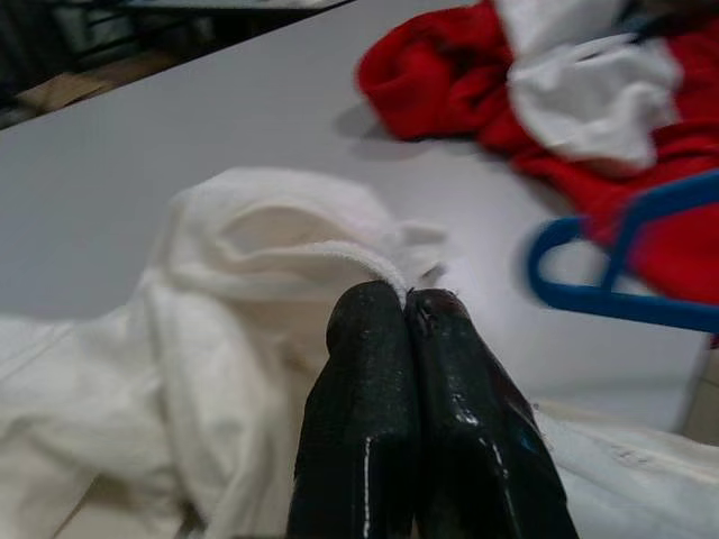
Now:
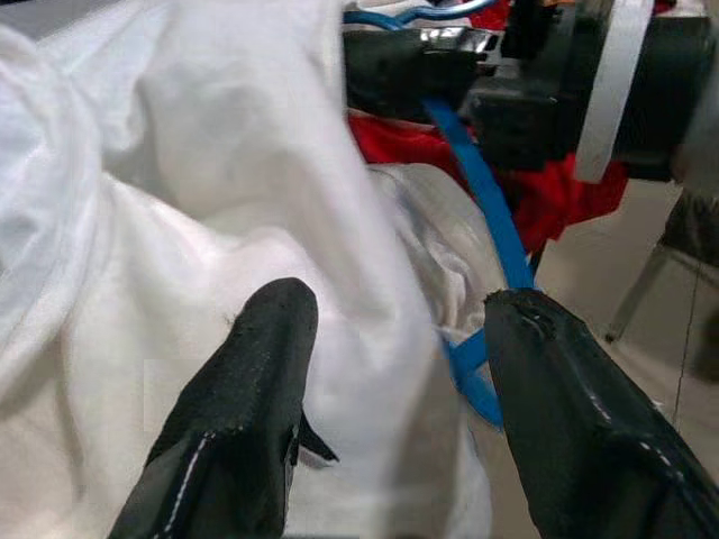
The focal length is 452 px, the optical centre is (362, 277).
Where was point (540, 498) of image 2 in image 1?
on the gripper
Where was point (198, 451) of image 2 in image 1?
on the gripper
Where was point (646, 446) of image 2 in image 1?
on the gripper
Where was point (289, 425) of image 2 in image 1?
on the gripper
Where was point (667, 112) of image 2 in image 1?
out of view
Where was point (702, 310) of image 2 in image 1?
out of view
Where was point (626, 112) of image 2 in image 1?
out of view
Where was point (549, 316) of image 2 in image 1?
on the gripper
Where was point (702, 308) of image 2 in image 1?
out of view
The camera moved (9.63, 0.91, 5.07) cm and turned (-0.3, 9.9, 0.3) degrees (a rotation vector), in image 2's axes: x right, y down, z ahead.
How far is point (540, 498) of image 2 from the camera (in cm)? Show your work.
In image 1: it moves with the camera, so can't triangulate
Estimated depth ≈ 7.2 cm
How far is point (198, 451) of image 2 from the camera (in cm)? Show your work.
In image 1: it moves with the camera, so can't triangulate
Estimated depth ≈ 5.8 cm
